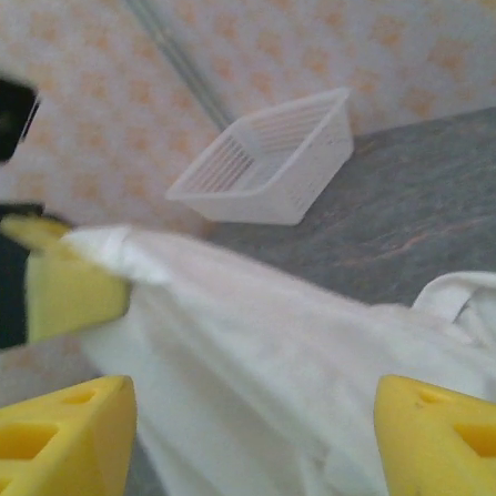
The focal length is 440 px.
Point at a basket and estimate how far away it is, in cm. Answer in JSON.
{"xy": [253, 164], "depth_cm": 96.6}
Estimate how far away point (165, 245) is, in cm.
18.3
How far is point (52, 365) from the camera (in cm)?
75.6
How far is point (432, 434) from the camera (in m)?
0.07
